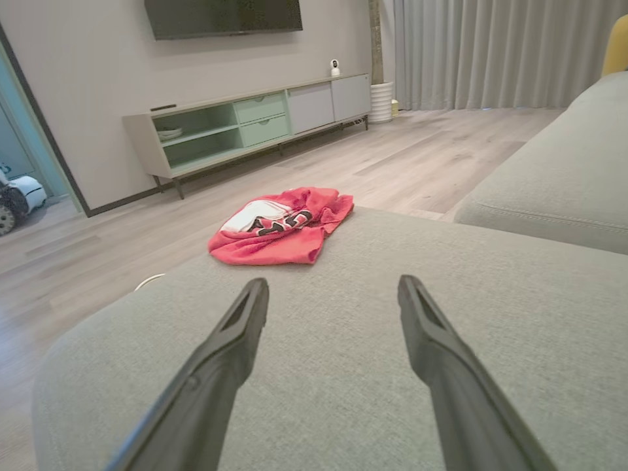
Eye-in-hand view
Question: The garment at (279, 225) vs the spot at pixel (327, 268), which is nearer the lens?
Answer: The spot at pixel (327, 268), I think.

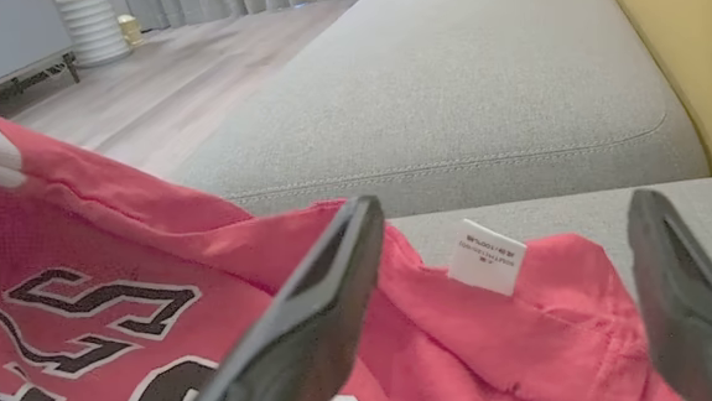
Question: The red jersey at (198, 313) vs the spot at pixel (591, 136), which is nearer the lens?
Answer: The red jersey at (198, 313), I think.

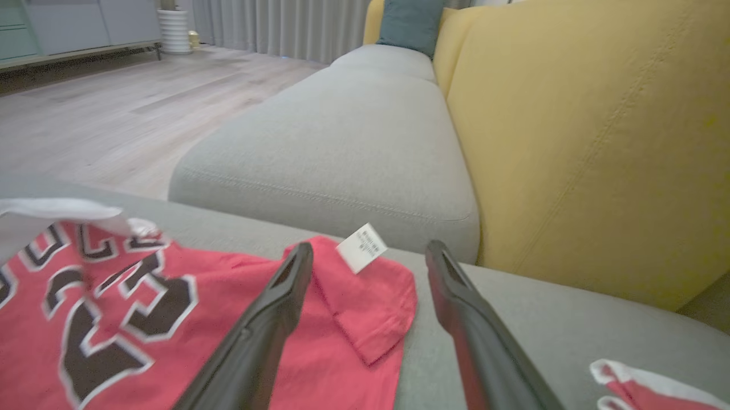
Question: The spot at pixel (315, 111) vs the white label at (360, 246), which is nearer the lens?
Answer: The white label at (360, 246), I think.

